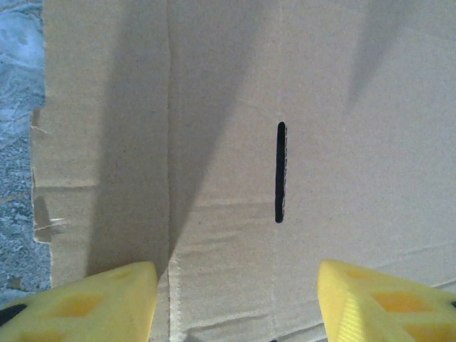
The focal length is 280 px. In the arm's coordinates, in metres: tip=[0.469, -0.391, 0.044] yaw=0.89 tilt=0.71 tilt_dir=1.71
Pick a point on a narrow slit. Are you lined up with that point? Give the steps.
Narrow slit: at (281, 157)
Going straight down, the gripper lands at: (214, 265)
Error right in the image ≈ 0.031 m
Error up in the image ≈ 0.042 m
Image right, in the arm's axes = (cos(yaw), sin(yaw)) = (cos(0.89), sin(0.89)) = (0.629, 0.777)
Image up, in the arm's axes = (-sin(yaw), cos(yaw)) = (-0.777, 0.629)
Move = error right * image right + error up * image up = 0.031 * (0.629, 0.777) + 0.042 * (-0.777, 0.629) = (-0.013, 0.051) m
Goal = tip + move = (0.469, -0.391) + (-0.013, 0.051) = (0.456, -0.340) m
Length of the move = sqrt((-0.013)^2 + 0.051^2) = 0.053 m
Lined up (within 0.02 m)? 0.053 >= 0.02, so no
